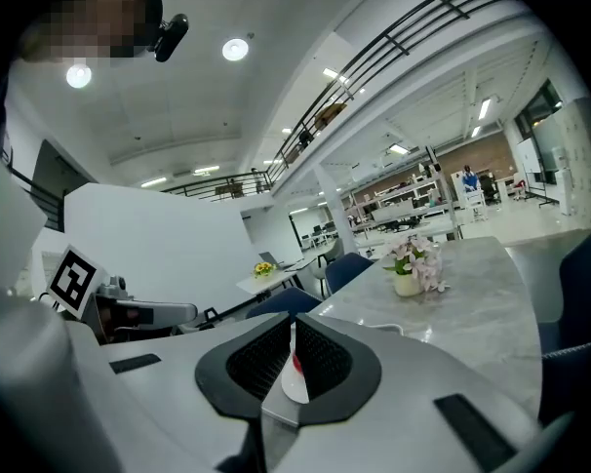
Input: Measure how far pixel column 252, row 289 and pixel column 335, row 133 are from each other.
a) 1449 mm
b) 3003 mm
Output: b) 3003 mm
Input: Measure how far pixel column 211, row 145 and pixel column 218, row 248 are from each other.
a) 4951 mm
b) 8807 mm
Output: a) 4951 mm
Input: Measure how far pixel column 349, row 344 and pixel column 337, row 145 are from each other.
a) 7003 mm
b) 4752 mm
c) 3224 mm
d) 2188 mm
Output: c) 3224 mm
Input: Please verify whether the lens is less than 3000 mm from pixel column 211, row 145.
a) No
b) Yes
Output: a) No
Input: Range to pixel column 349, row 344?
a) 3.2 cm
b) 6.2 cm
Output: b) 6.2 cm
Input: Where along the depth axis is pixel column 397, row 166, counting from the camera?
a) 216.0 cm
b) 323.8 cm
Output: a) 216.0 cm
